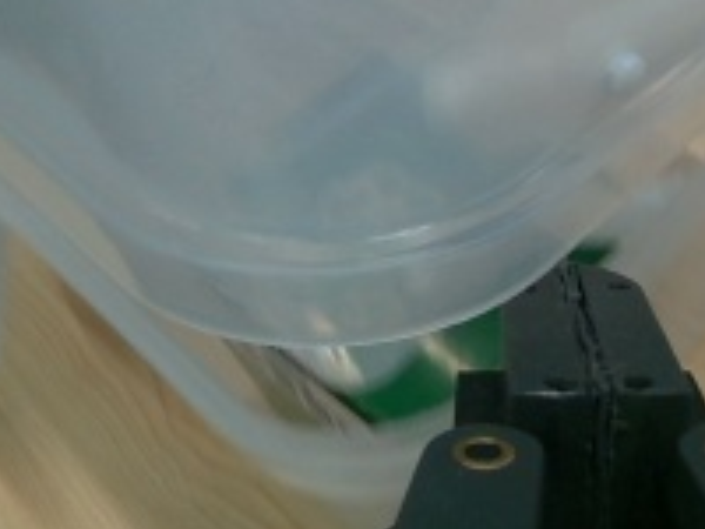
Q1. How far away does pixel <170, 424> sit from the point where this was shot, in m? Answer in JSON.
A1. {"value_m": 0.240}

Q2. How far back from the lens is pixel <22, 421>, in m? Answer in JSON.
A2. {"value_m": 0.254}

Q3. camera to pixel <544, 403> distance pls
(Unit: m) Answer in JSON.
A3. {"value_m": 0.080}

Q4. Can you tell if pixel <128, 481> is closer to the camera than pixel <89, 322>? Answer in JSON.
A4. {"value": true}

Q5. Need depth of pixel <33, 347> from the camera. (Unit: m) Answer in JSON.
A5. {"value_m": 0.270}

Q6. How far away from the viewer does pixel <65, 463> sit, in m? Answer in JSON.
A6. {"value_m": 0.241}

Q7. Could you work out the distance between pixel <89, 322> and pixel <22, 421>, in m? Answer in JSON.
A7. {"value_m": 0.036}

